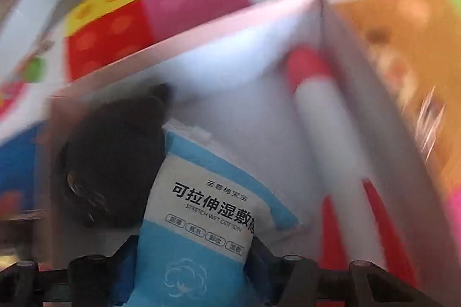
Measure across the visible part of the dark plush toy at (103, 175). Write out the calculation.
Actual size ≈ 7.8 cm
Edge pixels: (86, 225), (132, 97)
Apparent size = sqrt((132 - 86)^2 + (225 - 97)^2) = 136 px
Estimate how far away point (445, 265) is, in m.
0.103
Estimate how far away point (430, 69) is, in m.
0.187
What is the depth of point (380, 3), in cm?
22.1
